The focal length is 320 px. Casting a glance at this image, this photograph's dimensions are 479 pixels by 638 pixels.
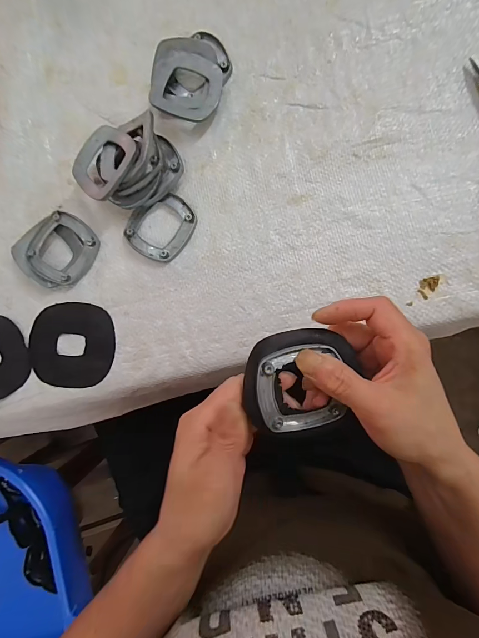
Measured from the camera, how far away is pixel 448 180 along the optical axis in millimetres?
269

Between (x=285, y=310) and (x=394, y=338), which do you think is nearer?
(x=394, y=338)

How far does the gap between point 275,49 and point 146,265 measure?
23.4cm

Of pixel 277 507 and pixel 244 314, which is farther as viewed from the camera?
pixel 277 507

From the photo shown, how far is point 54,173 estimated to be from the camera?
1.011 ft

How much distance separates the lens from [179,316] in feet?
0.937

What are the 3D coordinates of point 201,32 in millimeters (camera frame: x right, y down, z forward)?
(-35, -266, 293)

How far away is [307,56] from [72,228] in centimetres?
26.7

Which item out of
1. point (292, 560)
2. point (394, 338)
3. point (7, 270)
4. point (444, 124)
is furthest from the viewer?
point (7, 270)

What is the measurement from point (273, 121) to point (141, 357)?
247 mm

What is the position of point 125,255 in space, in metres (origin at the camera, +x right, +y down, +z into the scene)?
(-0.106, -0.059, 0.294)

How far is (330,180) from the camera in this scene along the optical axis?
0.280 meters

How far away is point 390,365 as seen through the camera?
0.193 m

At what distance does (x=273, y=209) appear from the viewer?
285mm

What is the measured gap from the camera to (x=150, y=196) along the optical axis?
0.285 metres

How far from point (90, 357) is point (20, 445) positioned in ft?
3.206

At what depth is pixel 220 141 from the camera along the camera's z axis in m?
0.294

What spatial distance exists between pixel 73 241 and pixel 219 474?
0.246 metres

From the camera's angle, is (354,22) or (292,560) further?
(354,22)

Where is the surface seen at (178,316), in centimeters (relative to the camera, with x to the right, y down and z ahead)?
(-5.6, -0.2, 28.6)

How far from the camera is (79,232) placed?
29.2 centimetres

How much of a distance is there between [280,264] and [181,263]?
0.090 metres

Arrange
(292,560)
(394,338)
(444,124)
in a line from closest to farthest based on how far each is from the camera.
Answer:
(394,338), (292,560), (444,124)
